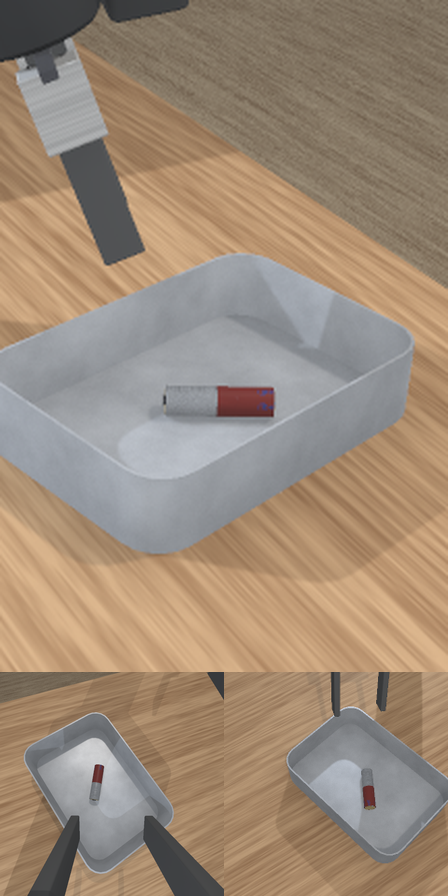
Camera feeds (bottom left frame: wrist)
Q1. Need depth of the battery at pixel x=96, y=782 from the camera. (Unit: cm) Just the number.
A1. 23.3

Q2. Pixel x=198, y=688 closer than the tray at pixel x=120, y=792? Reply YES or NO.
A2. NO

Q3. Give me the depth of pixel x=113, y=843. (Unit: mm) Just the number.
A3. 235

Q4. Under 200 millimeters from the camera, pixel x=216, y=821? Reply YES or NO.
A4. NO

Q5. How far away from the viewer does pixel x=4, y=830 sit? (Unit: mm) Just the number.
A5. 212

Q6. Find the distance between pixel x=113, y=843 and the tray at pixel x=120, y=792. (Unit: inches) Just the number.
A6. 3.6

